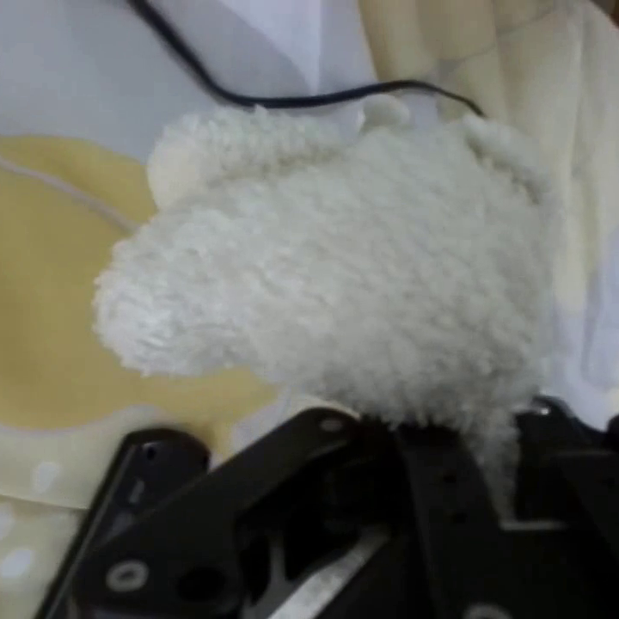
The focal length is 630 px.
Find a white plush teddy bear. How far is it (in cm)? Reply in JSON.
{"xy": [336, 265], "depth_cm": 11.6}
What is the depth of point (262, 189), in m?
0.120
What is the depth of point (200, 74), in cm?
26.2
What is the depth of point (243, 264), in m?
0.117
